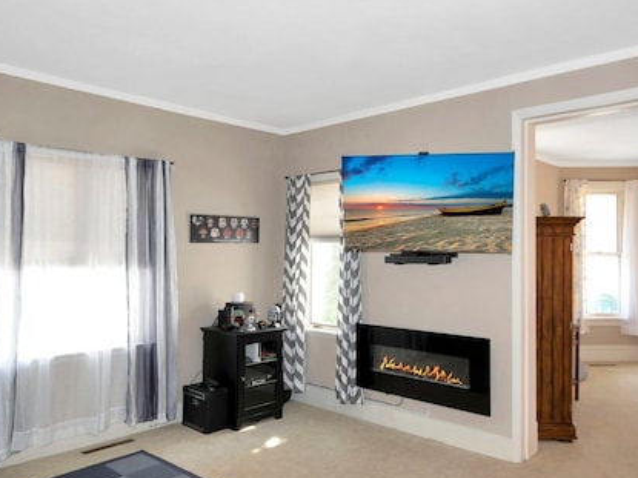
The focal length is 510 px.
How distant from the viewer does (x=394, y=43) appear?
3269 millimetres

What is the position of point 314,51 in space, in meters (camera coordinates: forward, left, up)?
(3.43, 0.02, 1.22)

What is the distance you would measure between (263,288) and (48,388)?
2.15m

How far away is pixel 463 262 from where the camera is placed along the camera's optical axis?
4.01 meters

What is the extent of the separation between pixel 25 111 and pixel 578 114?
13.0 feet

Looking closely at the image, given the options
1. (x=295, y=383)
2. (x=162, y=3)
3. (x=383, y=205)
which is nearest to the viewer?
(x=162, y=3)

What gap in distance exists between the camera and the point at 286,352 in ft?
17.2

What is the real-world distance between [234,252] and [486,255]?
249cm

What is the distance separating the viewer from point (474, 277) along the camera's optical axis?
3944 mm

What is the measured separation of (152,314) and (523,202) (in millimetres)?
3154

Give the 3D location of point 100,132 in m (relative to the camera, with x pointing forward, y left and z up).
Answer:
(4.29, 1.73, 0.83)

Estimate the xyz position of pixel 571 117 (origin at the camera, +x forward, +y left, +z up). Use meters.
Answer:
(3.56, -1.80, 0.86)

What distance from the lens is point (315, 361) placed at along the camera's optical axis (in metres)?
5.18

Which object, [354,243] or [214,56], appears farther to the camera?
[354,243]

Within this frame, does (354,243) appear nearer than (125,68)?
No

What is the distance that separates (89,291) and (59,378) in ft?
2.29

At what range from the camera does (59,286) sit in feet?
13.1

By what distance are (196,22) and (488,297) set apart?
108 inches

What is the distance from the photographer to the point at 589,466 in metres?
3.48

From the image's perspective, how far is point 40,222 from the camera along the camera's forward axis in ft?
12.9

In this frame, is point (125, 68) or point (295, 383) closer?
point (125, 68)

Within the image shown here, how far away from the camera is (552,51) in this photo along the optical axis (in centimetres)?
331

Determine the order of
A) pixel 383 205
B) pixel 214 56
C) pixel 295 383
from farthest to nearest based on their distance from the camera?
pixel 295 383
pixel 383 205
pixel 214 56
